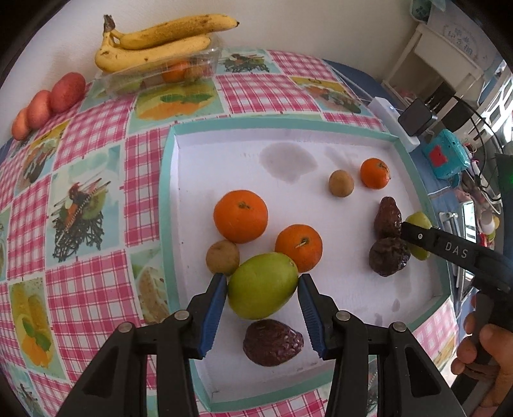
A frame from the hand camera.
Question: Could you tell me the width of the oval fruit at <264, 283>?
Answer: 4.8 centimetres

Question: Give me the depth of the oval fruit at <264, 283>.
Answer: 10.8 centimetres

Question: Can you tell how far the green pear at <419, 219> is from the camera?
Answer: 16.3 centimetres

